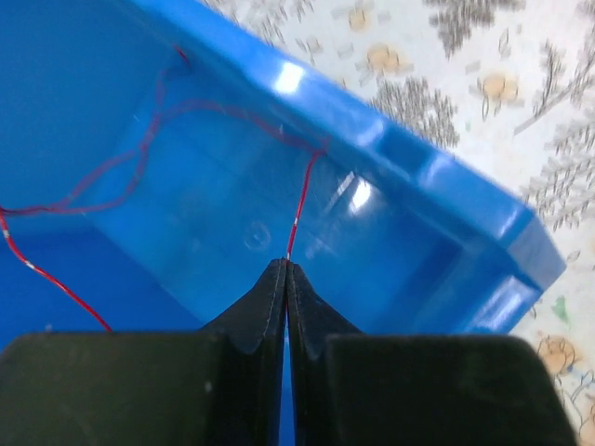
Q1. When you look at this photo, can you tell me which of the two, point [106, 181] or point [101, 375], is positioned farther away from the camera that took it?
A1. Point [106, 181].

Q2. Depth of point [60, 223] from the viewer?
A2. About 224 mm.

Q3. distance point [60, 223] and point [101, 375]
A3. About 230 mm.

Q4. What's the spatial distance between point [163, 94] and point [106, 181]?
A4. About 69 mm.

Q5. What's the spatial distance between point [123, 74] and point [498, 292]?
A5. About 217 mm.

